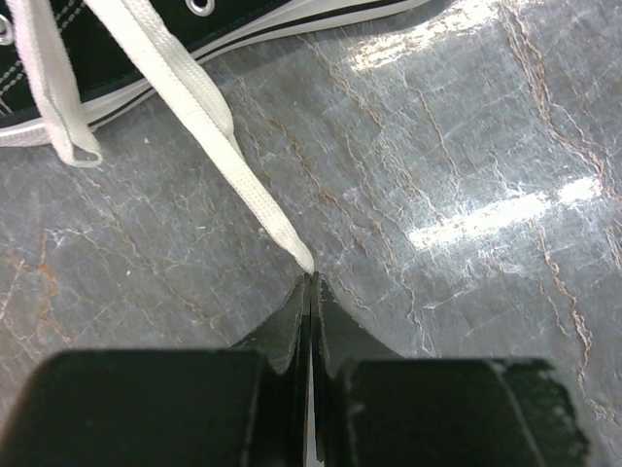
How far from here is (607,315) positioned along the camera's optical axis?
0.16 meters

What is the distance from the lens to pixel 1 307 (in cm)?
19.7

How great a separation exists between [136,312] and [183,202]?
0.06 m

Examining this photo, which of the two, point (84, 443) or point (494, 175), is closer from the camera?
point (84, 443)

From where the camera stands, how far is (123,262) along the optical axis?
18.2cm

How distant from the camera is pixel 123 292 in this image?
18.5cm

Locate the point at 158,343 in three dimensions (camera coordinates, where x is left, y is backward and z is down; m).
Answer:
(0.078, -0.188, 0.054)

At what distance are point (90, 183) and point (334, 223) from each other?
0.12m

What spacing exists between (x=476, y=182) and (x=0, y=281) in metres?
0.23

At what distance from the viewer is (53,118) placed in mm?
123

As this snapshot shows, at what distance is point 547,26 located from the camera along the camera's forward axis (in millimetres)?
139

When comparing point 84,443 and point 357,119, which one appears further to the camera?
point 357,119

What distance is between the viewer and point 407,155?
155mm

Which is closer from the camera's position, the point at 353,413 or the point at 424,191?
the point at 353,413

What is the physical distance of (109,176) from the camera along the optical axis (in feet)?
0.57

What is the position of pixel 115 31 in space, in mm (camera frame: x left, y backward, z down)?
(63, -118, -64)

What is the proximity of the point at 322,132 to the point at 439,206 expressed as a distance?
0.06m

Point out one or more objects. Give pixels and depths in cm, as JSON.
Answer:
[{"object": "shoe", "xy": [147, 44], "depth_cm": 11.9}]
